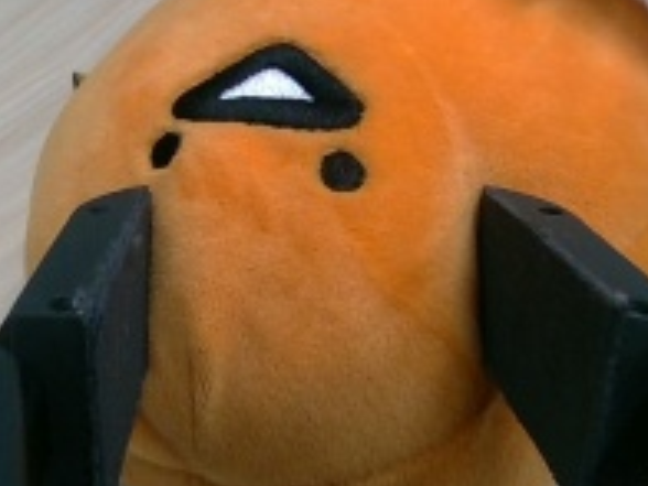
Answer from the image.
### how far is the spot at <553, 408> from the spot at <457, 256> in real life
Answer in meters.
Estimated: 0.021 m.

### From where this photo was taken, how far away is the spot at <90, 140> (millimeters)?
The camera is 98 mm from the spot at <90, 140>.

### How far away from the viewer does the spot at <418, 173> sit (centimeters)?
The depth is 9.2 cm.

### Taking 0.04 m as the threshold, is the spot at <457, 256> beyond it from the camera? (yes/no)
yes

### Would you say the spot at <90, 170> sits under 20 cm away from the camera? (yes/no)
yes

